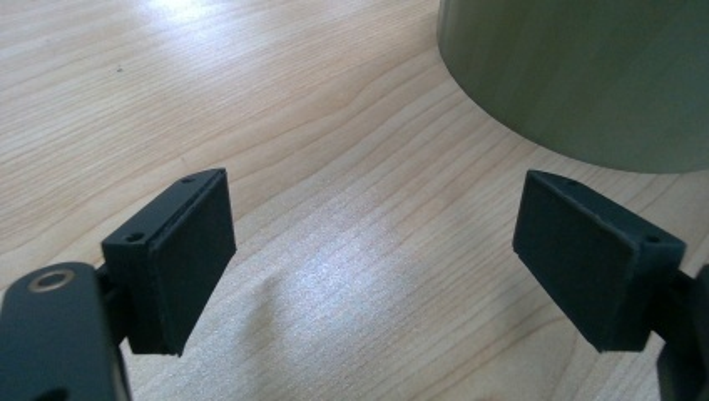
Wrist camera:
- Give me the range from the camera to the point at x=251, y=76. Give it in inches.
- Approximately 7.0 inches.
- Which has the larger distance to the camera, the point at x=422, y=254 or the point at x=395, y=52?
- The point at x=395, y=52.
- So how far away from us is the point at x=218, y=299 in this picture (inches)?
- Approximately 4.8 inches.
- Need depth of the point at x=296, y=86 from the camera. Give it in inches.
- Approximately 6.8 inches.
